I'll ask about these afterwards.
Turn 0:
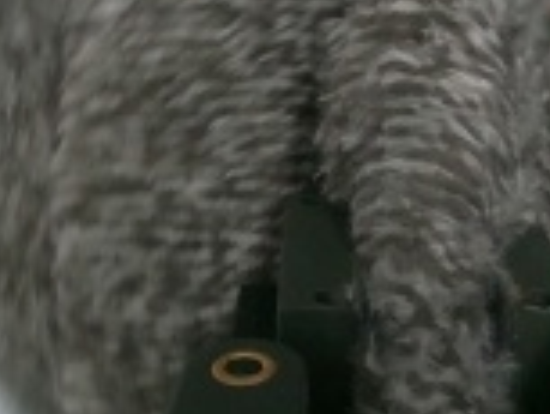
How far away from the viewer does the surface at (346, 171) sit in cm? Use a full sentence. Along the camera's viewing axis, the surface at (346, 171) is 9.4 centimeters out.
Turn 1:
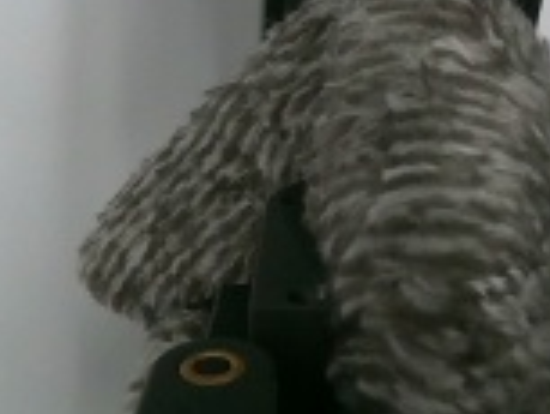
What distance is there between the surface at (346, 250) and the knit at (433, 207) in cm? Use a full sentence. The 3D distance between the surface at (346, 250) and the knit at (433, 207) comes to 1.0 centimeters.
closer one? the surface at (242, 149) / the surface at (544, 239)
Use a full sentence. In this photo, of the surface at (242, 149) and the surface at (544, 239), the one closer to the camera is the surface at (544, 239).
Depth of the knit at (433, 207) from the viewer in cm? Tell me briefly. The depth of the knit at (433, 207) is 7.2 centimeters.
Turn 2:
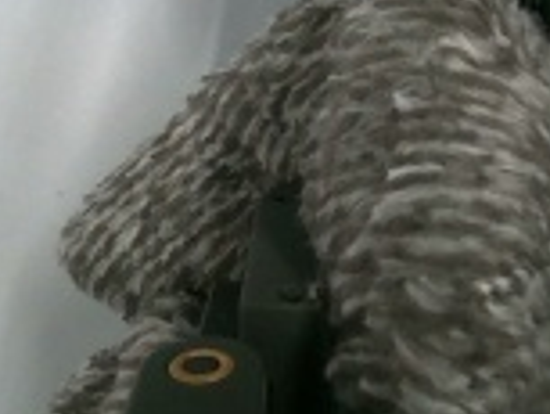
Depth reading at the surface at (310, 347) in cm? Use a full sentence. The surface at (310, 347) lies at roughly 7.5 centimeters from the camera.
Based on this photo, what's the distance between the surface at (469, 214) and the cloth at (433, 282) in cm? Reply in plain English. Straight-line distance, the surface at (469, 214) to the cloth at (433, 282): 0.8 centimeters.
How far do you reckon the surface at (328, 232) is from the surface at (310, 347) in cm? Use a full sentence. The real-world distance between the surface at (328, 232) and the surface at (310, 347) is approximately 1.2 centimeters.
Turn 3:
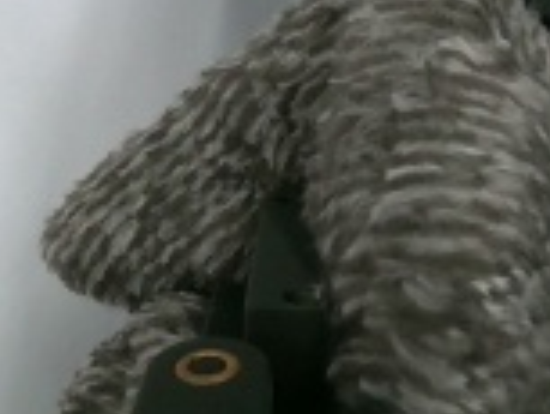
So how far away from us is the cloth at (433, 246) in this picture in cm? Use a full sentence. In camera coordinates, the cloth at (433, 246) has a depth of 7.0 centimeters.
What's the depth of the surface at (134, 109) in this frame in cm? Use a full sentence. The surface at (134, 109) appears at a camera distance of 19.8 centimeters.
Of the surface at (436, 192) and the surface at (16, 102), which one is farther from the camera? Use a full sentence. Of the surface at (16, 102) and the surface at (436, 192), the camera is farther from the surface at (16, 102).
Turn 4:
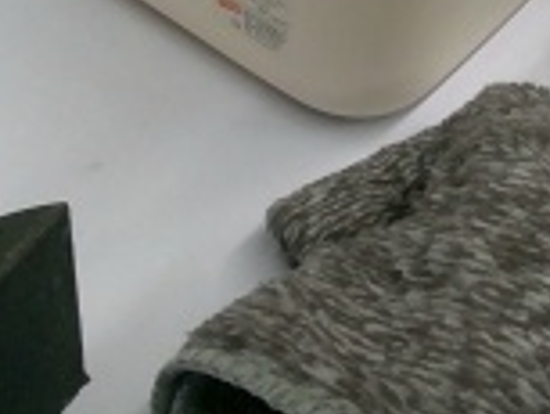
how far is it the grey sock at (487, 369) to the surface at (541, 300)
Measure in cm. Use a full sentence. The Euclidean distance from the grey sock at (487, 369) to the surface at (541, 300) measures 1.7 centimeters.
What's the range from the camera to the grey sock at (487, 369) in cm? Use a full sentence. The grey sock at (487, 369) lies at roughly 12.1 centimeters from the camera.
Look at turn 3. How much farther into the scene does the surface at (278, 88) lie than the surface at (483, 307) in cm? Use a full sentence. Behind the surface at (483, 307), at a greater camera distance, sits the surface at (278, 88), by 2.3 centimeters.
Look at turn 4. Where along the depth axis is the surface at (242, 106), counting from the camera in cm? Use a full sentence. The estimated depth of the surface at (242, 106) from the camera is 26.0 centimeters.
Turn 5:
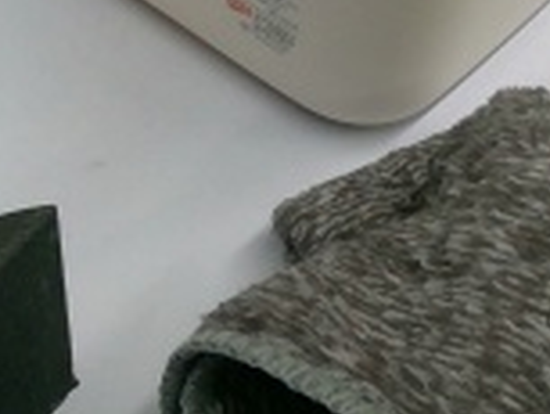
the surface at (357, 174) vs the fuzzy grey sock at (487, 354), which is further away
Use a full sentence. Between the surface at (357, 174) and the fuzzy grey sock at (487, 354), the one lying at greater depth is the surface at (357, 174).
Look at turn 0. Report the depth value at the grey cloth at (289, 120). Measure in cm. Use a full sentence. Along the camera's viewing axis, the grey cloth at (289, 120) is 11.0 centimeters out.
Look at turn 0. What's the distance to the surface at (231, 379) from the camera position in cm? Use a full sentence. The distance between the lens and the surface at (231, 379) is 7.2 centimeters.
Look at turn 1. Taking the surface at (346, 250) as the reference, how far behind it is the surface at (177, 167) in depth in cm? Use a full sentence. The front-to-back separation from the surface at (346, 250) back to the surface at (177, 167) is 2.2 centimeters.
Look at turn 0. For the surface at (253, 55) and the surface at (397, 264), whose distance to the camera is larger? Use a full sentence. Between the surface at (253, 55) and the surface at (397, 264), the more distant from the lens is the surface at (253, 55).
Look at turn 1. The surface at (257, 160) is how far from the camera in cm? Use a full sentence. From where the picture was taken, the surface at (257, 160) is about 9.5 centimeters away.
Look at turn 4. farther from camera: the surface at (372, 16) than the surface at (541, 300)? yes
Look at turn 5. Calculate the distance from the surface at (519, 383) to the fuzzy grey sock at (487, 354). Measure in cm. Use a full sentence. From the surface at (519, 383) to the fuzzy grey sock at (487, 354) it is 0.7 centimeters.
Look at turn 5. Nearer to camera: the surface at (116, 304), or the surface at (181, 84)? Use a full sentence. Measured from the camera, the closer of the surface at (116, 304) and the surface at (181, 84) is the surface at (116, 304).
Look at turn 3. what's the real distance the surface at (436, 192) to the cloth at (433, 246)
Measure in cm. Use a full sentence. In the real scene, the surface at (436, 192) and the cloth at (433, 246) are separated by 0.5 centimeters, point to point.
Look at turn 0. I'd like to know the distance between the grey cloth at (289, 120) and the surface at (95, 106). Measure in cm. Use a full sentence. Measured point to point, the grey cloth at (289, 120) and the surface at (95, 106) are 3.4 centimeters apart.
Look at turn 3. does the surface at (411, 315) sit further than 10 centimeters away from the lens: no
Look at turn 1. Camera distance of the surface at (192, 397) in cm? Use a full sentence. In camera coordinates, the surface at (192, 397) has a depth of 6.8 centimeters.
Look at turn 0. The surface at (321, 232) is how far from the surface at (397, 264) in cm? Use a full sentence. The distance of the surface at (397, 264) from the surface at (321, 232) is about 1.3 centimeters.
